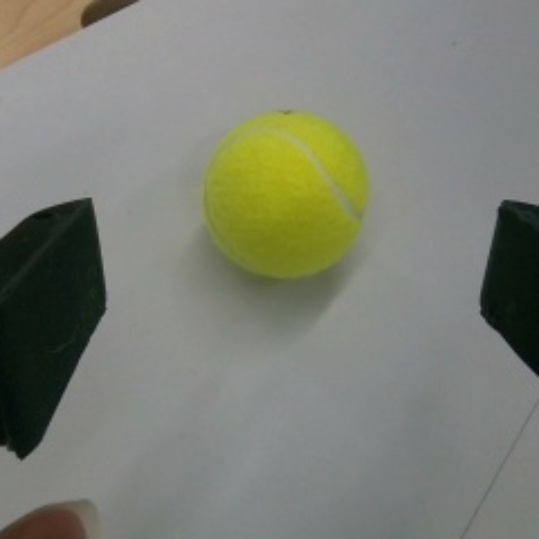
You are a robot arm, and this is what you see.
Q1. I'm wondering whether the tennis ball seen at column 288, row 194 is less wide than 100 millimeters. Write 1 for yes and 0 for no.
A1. 1

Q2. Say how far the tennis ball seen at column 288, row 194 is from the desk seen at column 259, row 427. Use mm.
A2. Just about 88 millimeters.

